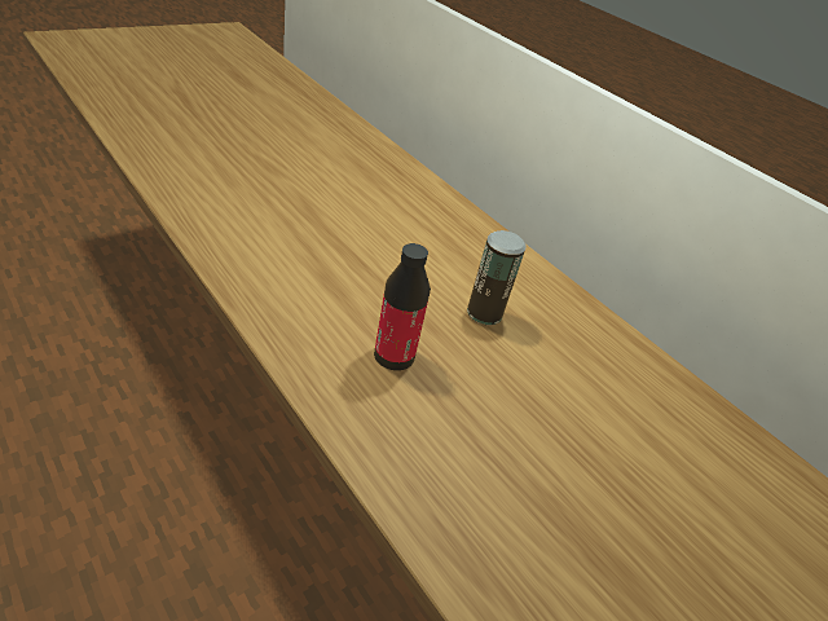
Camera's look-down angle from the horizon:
40°
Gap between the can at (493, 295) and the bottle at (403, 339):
11 centimeters
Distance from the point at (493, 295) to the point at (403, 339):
16 centimeters
